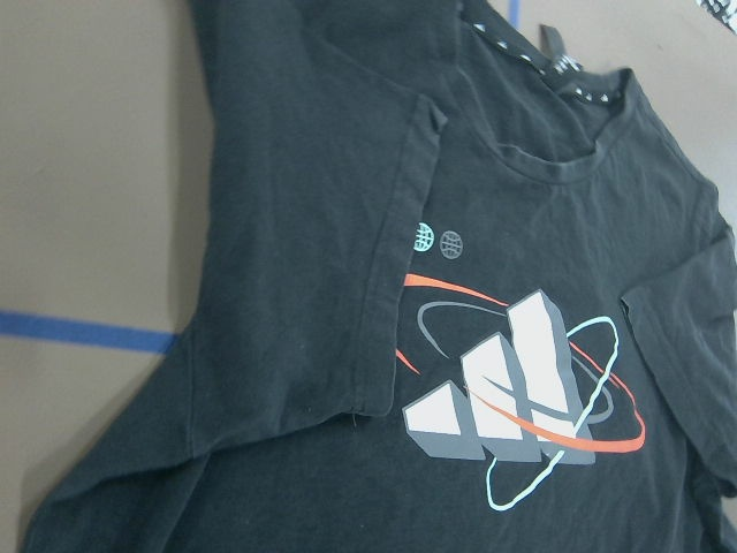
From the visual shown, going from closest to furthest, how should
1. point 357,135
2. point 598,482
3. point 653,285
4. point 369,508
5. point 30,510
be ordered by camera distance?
point 30,510
point 369,508
point 357,135
point 598,482
point 653,285

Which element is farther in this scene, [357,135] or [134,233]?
[357,135]

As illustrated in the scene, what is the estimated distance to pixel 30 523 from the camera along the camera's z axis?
206mm

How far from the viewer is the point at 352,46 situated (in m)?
0.307

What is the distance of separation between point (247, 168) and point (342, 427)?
0.138m

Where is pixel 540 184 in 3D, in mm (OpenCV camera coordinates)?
(120, -66, 374)

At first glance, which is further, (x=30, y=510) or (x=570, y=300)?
(x=570, y=300)

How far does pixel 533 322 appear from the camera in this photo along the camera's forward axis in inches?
14.11

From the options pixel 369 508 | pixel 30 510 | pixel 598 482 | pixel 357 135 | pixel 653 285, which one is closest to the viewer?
pixel 30 510

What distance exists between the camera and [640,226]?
43.9 cm

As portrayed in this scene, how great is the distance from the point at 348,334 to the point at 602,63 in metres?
0.331

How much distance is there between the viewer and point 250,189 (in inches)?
10.04

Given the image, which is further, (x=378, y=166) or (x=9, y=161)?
(x=378, y=166)

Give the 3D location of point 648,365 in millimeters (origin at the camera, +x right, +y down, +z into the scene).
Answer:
(218, 67, 417)

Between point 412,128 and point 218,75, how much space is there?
0.388 feet

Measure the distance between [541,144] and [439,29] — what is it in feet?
0.361

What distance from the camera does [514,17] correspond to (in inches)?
15.32

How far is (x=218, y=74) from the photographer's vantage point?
255 mm

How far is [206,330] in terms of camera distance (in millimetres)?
240

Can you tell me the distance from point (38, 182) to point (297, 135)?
4.75 inches

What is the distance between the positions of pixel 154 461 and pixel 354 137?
0.625ft

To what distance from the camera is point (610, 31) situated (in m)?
0.451

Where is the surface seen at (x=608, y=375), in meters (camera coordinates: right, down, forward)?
(0.175, 0.070, 0.392)
